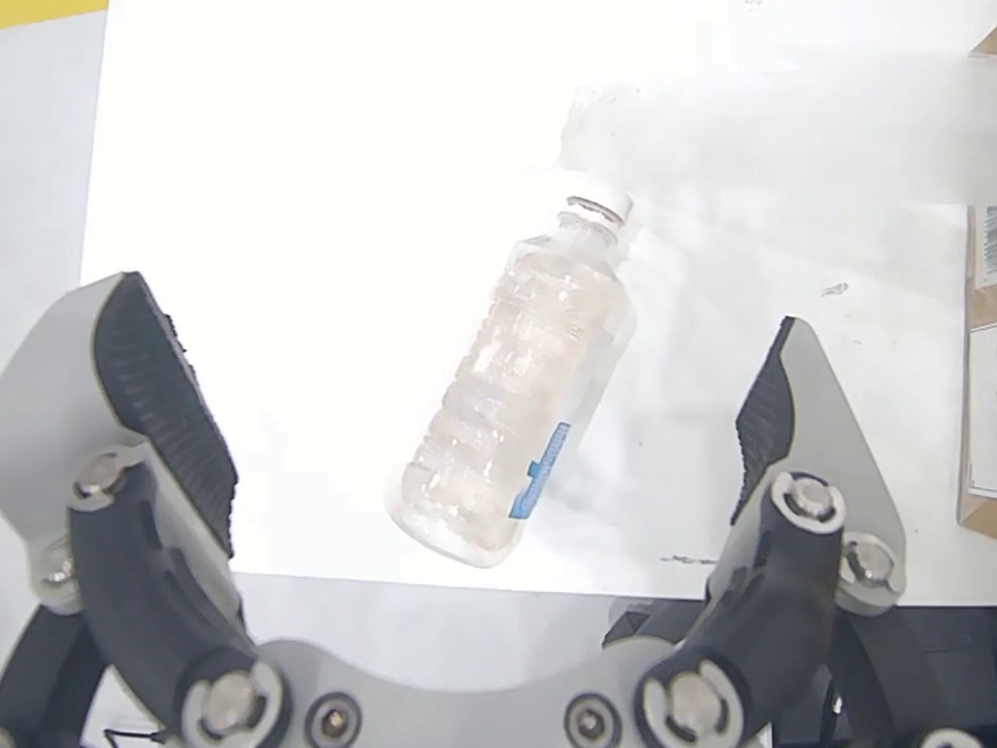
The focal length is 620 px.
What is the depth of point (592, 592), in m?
0.301
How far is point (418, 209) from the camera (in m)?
0.344
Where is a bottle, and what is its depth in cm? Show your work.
Position in the image: (557, 327)
Edges: (442, 552), (621, 193)
Size in the image = √((621 − 442)² + (552 − 193)²) = 401 px
Actual size ≈ 17.8 cm
Distance from the camera = focal length × actual size / size in the image = 620 × 17.8 / 401 = 27.5 cm
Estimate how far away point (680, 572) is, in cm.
29.5
